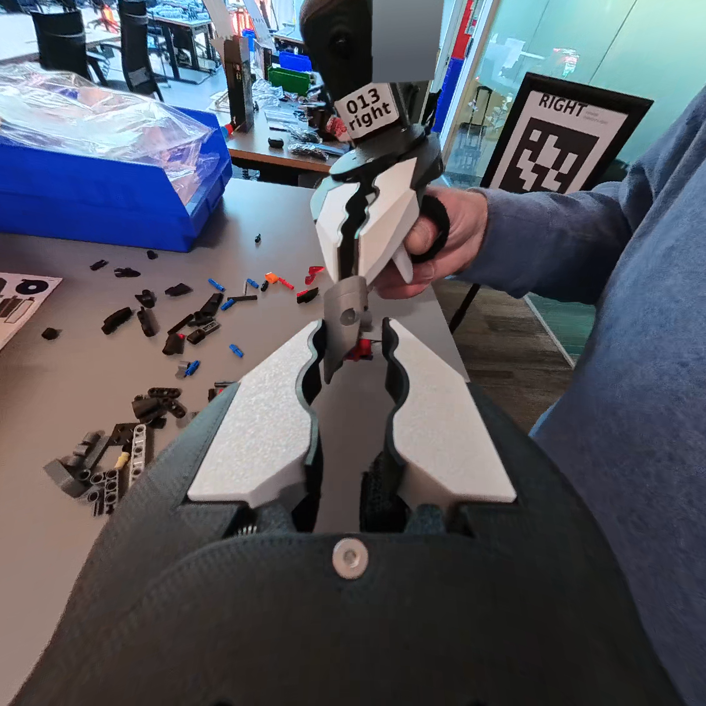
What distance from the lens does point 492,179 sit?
780 millimetres

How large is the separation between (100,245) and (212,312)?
185 millimetres

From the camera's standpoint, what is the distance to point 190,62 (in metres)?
4.560

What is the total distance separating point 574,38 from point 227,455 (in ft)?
10.830

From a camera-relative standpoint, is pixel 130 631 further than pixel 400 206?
No

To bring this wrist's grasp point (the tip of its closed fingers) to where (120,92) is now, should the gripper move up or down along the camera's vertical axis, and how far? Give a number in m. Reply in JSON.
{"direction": "up", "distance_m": 0.316}

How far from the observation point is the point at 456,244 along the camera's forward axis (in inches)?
10.04

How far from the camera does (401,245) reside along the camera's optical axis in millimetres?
182

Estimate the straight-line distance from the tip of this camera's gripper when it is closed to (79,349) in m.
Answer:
0.265

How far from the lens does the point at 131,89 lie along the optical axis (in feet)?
7.428

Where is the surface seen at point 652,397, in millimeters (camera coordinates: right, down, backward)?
(165, 25, -163)

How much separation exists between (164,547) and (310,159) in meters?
1.682

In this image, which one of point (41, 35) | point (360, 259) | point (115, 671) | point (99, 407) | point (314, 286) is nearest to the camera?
point (115, 671)

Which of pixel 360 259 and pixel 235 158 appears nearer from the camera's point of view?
pixel 360 259

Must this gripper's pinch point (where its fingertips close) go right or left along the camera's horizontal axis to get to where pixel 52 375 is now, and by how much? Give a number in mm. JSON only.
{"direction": "left", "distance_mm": 245}

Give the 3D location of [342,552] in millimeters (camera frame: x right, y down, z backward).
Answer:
(-2, 34, -51)

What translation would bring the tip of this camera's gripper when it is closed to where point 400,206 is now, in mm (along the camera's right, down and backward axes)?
(25, -63, -6)

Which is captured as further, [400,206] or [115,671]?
[400,206]

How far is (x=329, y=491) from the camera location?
0.219m

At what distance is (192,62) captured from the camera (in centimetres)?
449.3

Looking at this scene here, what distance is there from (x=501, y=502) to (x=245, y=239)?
0.436 meters

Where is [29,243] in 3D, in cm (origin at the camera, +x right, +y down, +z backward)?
(-36.8, -12.5, -33.6)

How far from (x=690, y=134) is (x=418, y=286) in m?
0.230

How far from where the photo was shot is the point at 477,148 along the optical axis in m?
3.578

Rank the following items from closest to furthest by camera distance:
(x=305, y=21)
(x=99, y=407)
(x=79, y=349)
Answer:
(x=305, y=21) → (x=99, y=407) → (x=79, y=349)

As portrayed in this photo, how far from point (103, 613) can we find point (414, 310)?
1.173 ft

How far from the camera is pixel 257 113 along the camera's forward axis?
1738 mm
